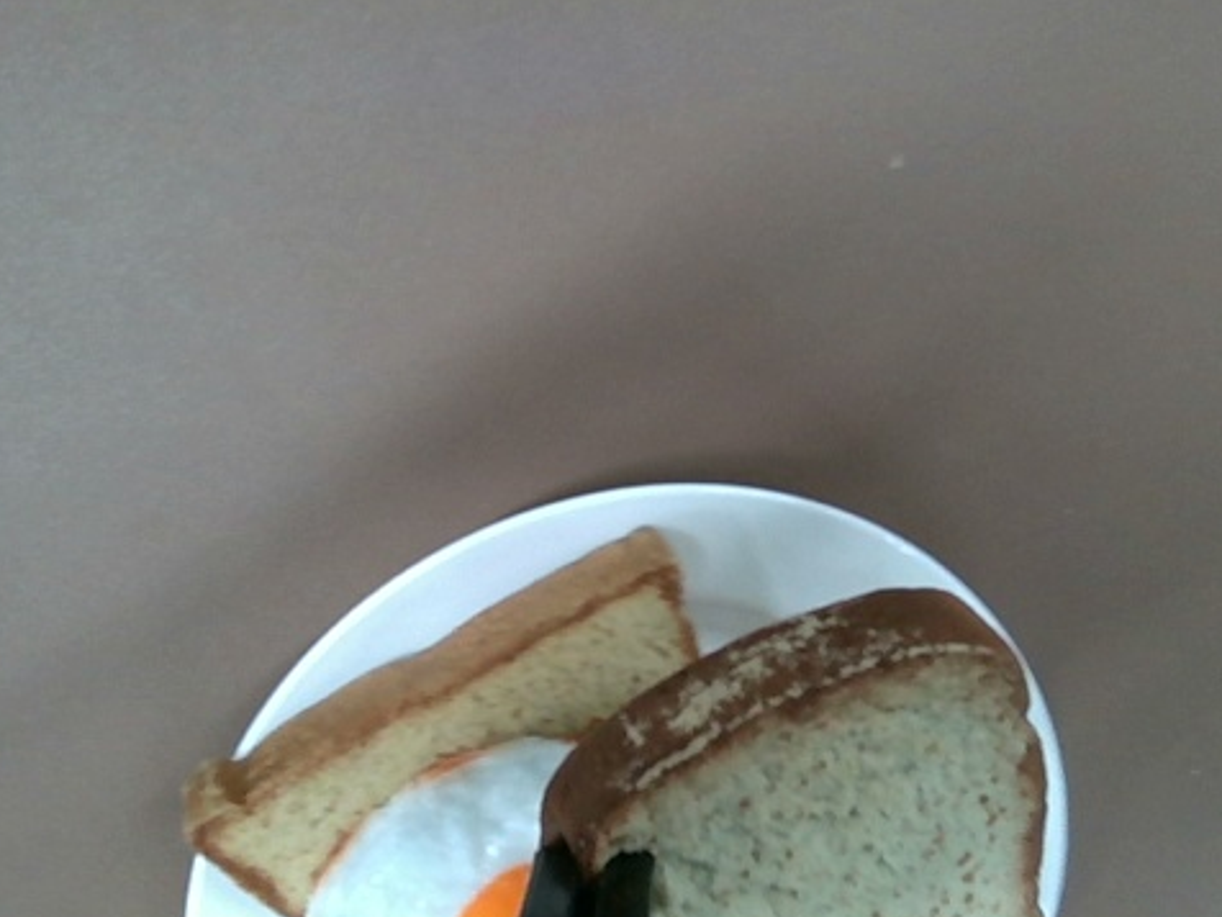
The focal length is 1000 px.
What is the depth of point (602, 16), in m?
0.231
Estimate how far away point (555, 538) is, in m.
0.223
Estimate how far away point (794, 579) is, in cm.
24.2
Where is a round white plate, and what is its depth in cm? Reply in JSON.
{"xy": [768, 556], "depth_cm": 23.8}
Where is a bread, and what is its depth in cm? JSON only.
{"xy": [581, 640], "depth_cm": 21.6}
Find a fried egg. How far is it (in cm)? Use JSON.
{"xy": [432, 877], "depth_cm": 19.3}
